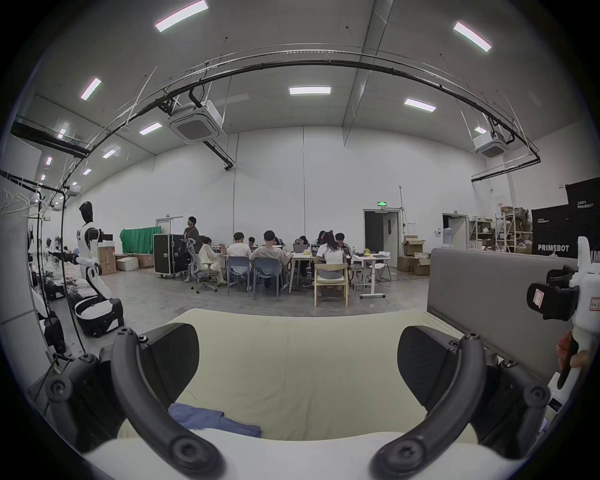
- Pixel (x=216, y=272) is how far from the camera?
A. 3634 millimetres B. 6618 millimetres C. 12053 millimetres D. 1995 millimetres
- A. 3634 millimetres
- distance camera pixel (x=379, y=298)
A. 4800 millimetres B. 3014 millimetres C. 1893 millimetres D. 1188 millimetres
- B. 3014 millimetres
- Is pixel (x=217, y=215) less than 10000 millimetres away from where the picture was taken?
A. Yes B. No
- A. Yes
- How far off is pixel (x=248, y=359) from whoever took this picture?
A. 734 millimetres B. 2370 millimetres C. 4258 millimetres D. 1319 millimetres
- A. 734 millimetres
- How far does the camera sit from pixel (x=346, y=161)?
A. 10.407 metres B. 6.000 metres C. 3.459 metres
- B. 6.000 metres
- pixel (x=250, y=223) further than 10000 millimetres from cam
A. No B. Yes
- A. No
